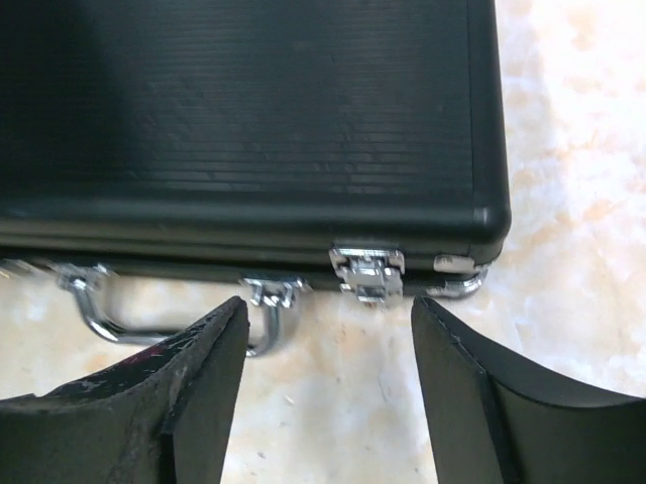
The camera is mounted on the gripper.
### Quick one: the spot at pixel column 596, row 127 or the spot at pixel column 206, row 197, which is farther out from the camera?
spot at pixel column 596, row 127

### How far apart, point to point, are the spot at pixel column 12, row 135 and the spot at pixel column 596, row 127? Report lengths in mm. Just the number.
307

### From where this photo was taken, how far away is the spot at pixel column 12, row 135? Report lengths in mm. Just the number.
213

